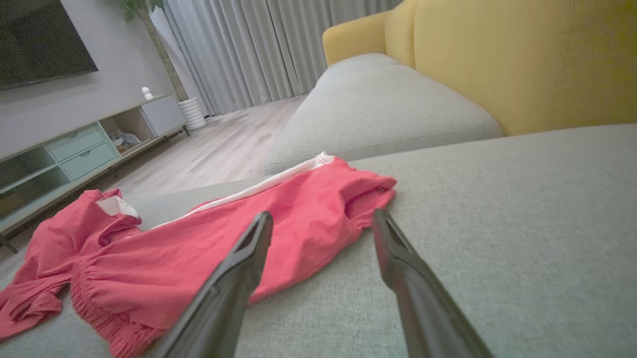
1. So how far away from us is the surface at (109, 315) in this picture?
That's 17.7 centimetres.
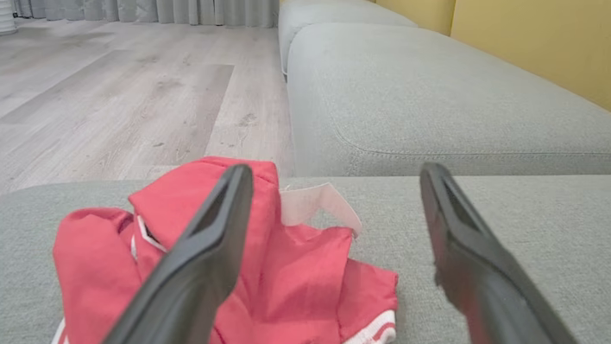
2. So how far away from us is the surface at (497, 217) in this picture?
That's 33.7 centimetres.
